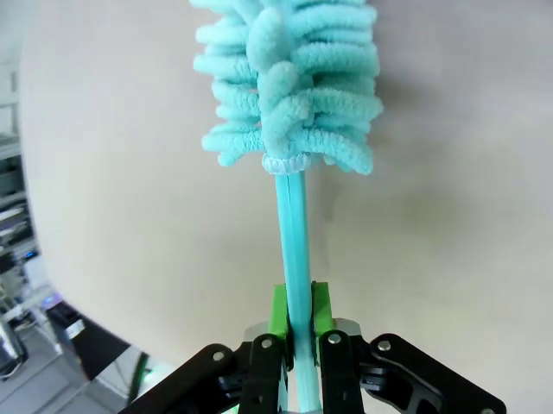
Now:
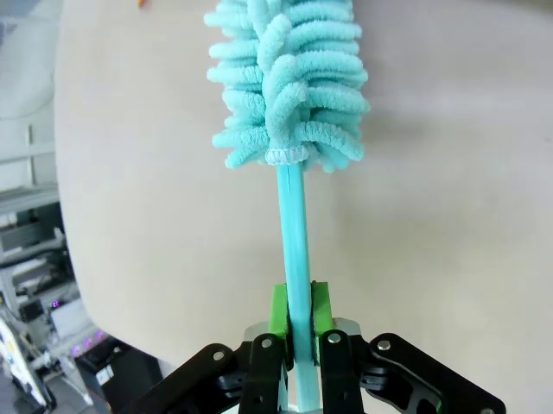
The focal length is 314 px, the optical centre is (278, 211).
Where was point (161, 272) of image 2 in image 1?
[120, 250]
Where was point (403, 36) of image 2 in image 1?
[428, 11]
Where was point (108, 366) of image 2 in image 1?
[79, 320]
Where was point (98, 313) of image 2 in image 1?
[59, 281]
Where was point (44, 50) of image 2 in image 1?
out of view
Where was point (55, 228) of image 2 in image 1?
hidden
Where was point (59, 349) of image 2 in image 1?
[31, 301]
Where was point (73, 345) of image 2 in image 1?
[45, 297]
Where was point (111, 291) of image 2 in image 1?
[71, 261]
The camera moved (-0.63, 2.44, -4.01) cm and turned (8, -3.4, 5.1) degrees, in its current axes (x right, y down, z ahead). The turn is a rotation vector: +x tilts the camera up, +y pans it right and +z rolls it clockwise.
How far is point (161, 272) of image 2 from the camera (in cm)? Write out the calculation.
In image 1: (120, 250)
Lens distortion: too large to triangulate
Depth ~ 32.7 cm
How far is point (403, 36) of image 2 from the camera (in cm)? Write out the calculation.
In image 1: (428, 11)
Lens distortion: too large to triangulate
Depth ~ 18.2 cm
